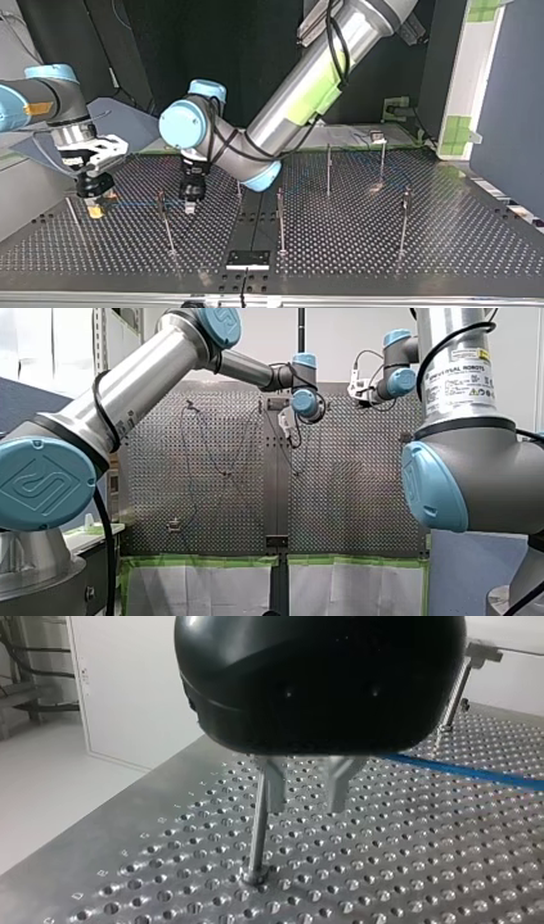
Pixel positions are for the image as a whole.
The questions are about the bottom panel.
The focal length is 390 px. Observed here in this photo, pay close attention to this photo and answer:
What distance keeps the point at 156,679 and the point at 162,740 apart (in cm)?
24.1

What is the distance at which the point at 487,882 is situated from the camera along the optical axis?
0.273m

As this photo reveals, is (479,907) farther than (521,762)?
No

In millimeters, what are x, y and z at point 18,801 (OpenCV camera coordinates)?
(-903, 81, 1377)

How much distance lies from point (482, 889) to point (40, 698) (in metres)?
2.066

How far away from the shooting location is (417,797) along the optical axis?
0.360m

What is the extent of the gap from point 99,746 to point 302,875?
157.8 centimetres

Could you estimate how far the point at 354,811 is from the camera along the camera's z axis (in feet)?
1.078

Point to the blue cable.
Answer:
[462,770]

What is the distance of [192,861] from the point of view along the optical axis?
259mm

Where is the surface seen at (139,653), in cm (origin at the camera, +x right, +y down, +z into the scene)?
(-47.5, -43.5, 136.7)

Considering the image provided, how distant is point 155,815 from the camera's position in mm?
297

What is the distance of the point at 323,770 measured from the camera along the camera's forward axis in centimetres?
38.5

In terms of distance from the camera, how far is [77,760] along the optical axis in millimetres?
1645

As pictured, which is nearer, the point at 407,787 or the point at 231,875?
the point at 231,875

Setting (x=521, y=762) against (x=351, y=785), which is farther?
(x=521, y=762)

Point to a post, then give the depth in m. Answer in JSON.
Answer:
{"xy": [257, 833], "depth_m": 0.234}

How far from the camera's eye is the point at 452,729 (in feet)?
1.701

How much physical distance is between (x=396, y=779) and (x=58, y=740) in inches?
69.65
